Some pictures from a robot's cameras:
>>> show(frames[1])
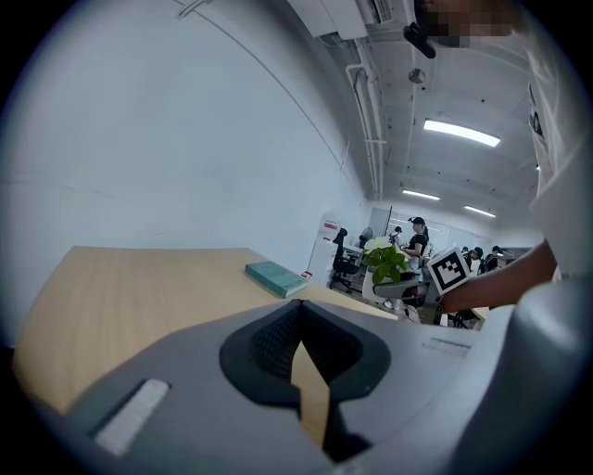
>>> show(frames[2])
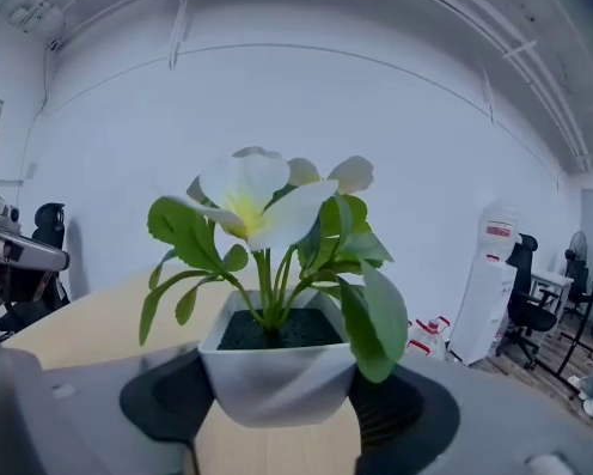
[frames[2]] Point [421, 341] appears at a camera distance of 2.6 feet.
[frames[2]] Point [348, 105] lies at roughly 3.0 feet from the camera.
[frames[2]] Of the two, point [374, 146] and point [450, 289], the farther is point [450, 289].
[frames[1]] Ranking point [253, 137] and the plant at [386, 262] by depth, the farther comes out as point [253, 137].
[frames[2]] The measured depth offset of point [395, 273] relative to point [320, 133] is 0.5 feet.
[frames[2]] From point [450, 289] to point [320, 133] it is 4.6 feet.
